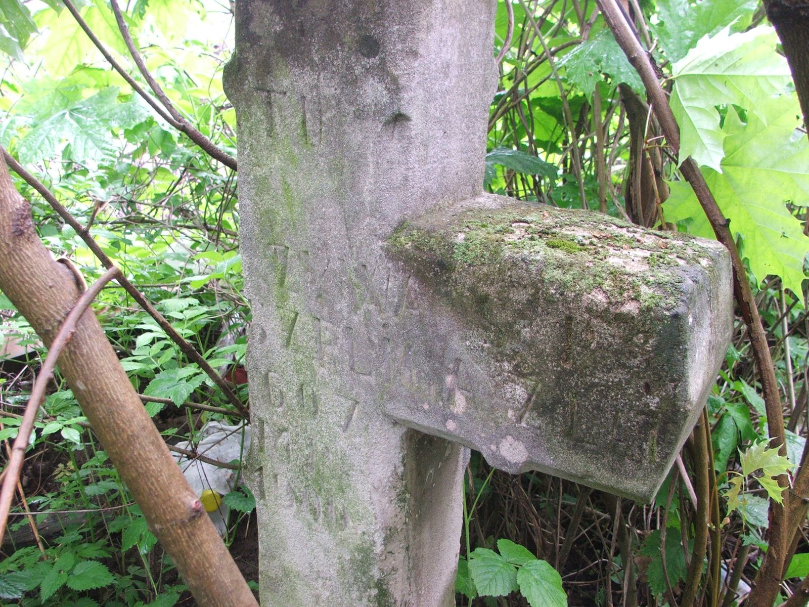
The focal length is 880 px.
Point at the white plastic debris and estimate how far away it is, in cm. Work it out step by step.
Pixel: (210, 473)
Endpoints: (219, 534), (220, 422)
Size in pixels = √((220 − 219)² + (534 − 422)²) = 112 px
True size ≈ 23.0 cm
Distance from the camera = focal length × true size / size in pixels = 880 × 23.0 / 112 = 180.7 cm
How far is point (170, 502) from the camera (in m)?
0.930
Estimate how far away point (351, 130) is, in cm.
107.8
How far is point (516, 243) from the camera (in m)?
1.026
